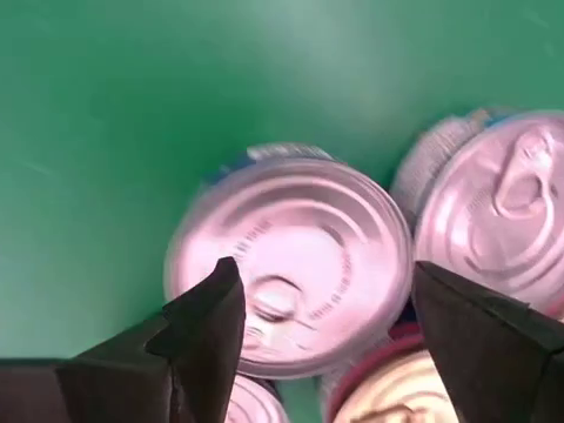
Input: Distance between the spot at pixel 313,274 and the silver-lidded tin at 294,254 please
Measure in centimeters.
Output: 1.1 cm.
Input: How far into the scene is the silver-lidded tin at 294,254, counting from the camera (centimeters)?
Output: 13.3 cm.
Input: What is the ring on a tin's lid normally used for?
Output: pulling the lid off
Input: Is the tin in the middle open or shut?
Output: shut
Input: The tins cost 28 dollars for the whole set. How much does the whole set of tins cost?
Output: 28 dollars
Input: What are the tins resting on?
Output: a green surface
